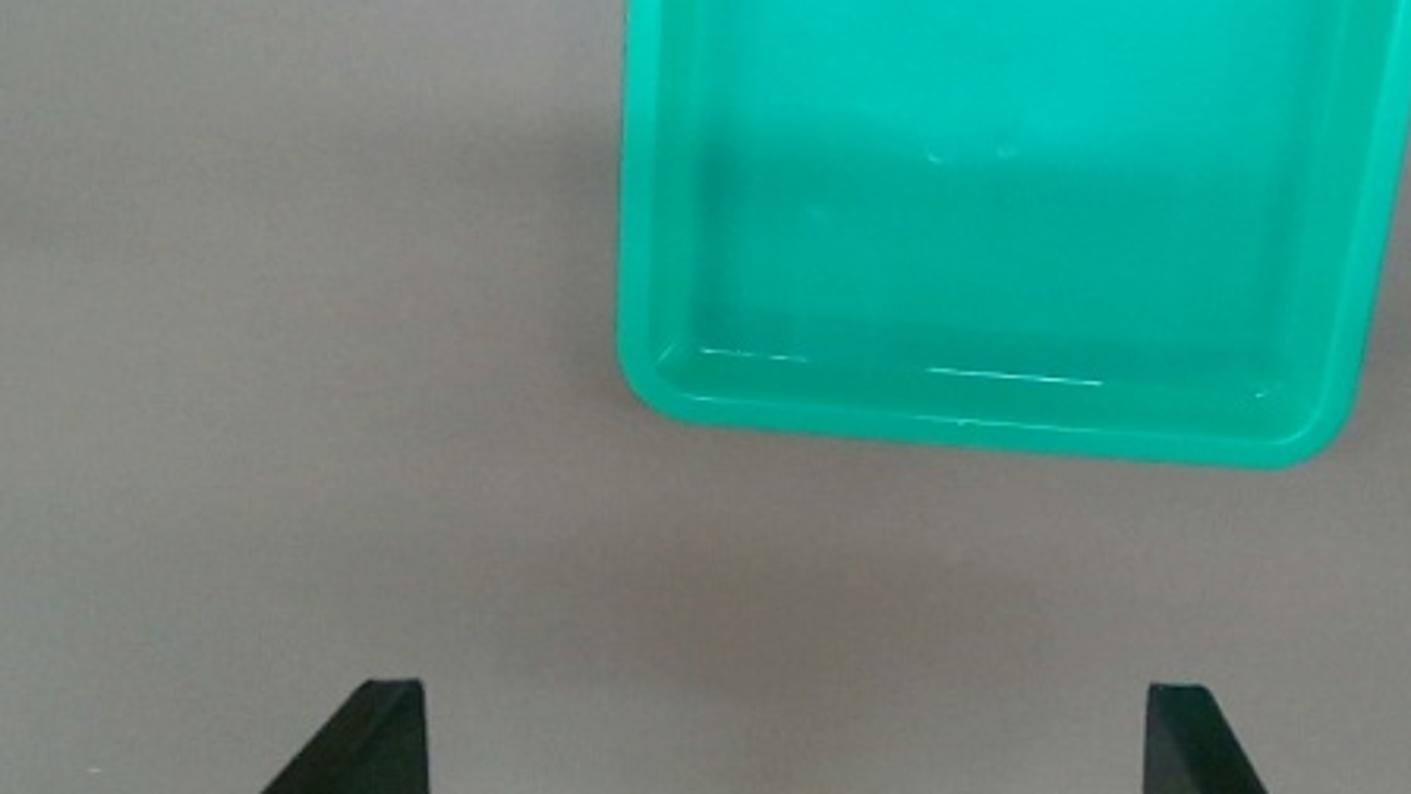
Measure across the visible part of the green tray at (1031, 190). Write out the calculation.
Real span ≈ 33.2 cm
Edge pixels: (626, 106), (1401, 173)
Apparent span = √((1401 - 626)² + (173 - 106)²) = 778 px
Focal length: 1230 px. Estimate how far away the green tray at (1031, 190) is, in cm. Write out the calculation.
Depth = focal length × real span / apparent span = 1230 × 33.2 / 778 = 52.5 cm
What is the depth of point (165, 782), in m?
0.65
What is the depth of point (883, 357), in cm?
57.8
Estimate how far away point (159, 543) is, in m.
0.61
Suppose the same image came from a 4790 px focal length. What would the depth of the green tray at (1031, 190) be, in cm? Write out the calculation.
Depth = focal length × real span / apparent span = 4790 × 33.2 / 778 = 204.4 cm
